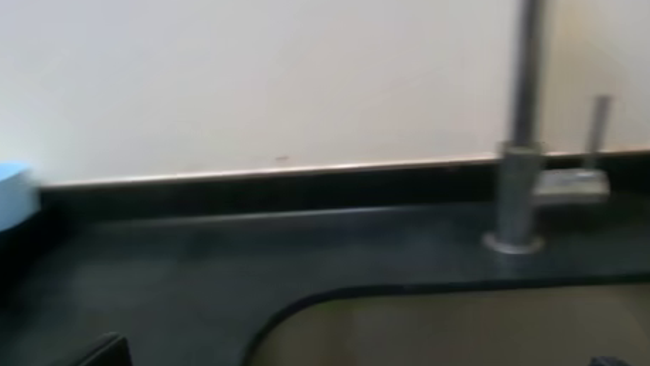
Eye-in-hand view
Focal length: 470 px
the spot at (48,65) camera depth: 0.489 meters
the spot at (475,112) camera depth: 0.466 meters
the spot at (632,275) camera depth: 0.339 meters
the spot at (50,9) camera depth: 0.467 meters
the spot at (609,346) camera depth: 0.333 meters
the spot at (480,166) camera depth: 0.462 meters
